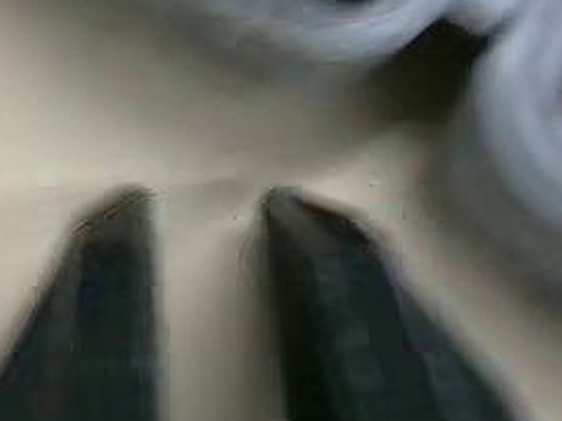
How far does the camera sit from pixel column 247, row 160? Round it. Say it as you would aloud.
Ten centimetres.
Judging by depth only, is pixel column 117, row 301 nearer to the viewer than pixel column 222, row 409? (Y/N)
Y.
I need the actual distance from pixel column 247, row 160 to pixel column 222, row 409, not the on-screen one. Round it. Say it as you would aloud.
Three centimetres.
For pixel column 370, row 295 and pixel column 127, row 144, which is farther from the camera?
Pixel column 127, row 144.
